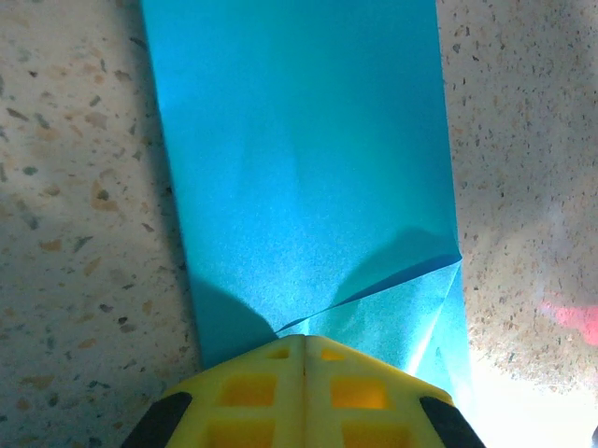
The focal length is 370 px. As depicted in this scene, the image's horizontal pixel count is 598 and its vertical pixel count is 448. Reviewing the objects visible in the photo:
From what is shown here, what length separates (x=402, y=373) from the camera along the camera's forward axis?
0.071 meters

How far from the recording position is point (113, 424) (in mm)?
72

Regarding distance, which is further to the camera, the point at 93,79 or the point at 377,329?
the point at 377,329

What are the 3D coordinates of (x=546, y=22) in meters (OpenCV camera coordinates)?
(0.112, -0.091, 0.164)

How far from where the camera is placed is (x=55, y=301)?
0.214 ft

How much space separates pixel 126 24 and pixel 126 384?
0.071 metres

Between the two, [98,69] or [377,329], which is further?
[377,329]

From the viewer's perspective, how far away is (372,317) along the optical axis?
10.9 centimetres

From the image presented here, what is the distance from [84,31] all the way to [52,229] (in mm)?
37

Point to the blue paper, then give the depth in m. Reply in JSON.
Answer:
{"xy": [299, 159], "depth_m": 0.093}

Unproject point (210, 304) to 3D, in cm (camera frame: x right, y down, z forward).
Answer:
(-2.0, 1.8, 8.1)

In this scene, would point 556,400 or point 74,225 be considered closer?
point 74,225

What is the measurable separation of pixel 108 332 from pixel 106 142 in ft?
0.121

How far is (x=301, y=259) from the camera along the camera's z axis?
94 mm

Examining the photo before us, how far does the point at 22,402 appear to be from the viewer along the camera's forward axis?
0.208 feet

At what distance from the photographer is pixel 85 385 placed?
6.9 cm

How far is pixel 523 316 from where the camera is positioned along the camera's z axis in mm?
164
